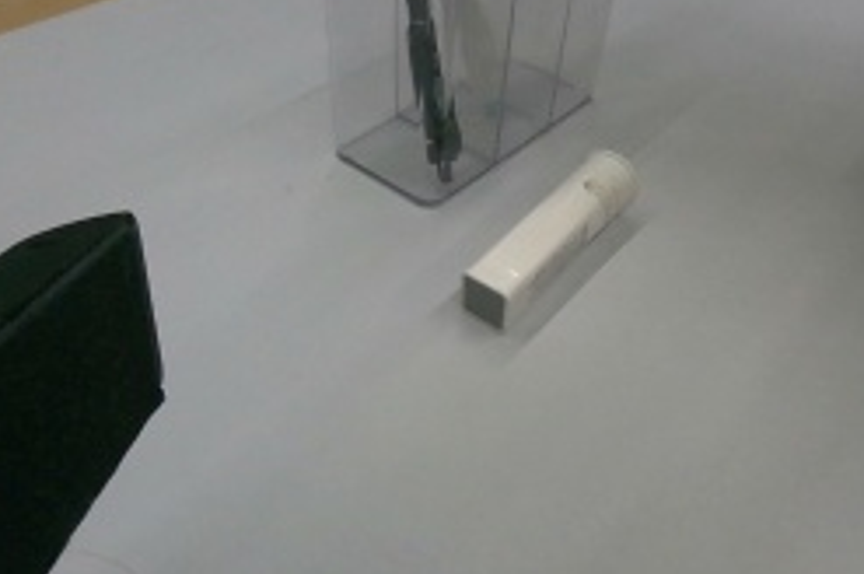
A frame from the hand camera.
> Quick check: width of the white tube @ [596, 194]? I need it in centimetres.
2.2 centimetres
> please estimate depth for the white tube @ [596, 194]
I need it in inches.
11.3 inches
